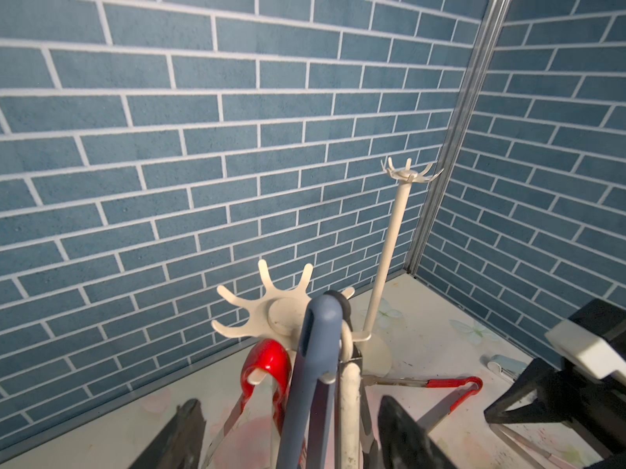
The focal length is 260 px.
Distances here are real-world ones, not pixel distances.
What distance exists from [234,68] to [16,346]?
20.28 inches

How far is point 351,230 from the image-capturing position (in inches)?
28.04

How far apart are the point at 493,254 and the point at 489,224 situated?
78mm

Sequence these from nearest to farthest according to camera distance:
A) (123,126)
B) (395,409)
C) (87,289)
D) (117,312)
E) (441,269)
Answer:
(395,409)
(123,126)
(87,289)
(117,312)
(441,269)

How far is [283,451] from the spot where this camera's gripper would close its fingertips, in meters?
0.079

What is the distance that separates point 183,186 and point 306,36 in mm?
293

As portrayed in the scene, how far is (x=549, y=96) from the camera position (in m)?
0.624

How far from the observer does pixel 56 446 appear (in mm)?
391

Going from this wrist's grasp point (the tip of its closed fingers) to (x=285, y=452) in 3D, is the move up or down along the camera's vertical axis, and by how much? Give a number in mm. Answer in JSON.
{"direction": "down", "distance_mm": 60}

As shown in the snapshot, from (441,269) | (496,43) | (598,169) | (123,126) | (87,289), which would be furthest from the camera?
(441,269)

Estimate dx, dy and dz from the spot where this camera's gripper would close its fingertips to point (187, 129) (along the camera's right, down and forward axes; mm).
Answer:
(-177, -200, 286)

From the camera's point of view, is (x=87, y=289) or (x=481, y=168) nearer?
(x=87, y=289)

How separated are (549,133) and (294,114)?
567 millimetres

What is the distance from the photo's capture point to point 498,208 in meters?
0.737

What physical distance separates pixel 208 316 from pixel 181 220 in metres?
0.226

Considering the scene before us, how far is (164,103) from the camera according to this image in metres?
0.348

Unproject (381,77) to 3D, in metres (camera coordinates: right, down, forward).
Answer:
(0.131, -0.289, 0.553)

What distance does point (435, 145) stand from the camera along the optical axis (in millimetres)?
769

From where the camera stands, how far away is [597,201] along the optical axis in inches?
23.47

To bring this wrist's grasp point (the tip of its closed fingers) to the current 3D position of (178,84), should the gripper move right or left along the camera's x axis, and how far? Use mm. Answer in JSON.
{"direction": "left", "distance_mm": 174}

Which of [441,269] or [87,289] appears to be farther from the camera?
[441,269]

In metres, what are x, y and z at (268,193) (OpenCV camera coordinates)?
(-0.090, -0.073, 0.508)

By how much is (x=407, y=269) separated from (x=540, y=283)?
1.165 ft

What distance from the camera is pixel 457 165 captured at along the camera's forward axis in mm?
796

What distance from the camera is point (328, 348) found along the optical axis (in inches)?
5.13

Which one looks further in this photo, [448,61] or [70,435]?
[448,61]

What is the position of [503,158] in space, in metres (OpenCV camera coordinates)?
(0.465, -0.172, 0.707)
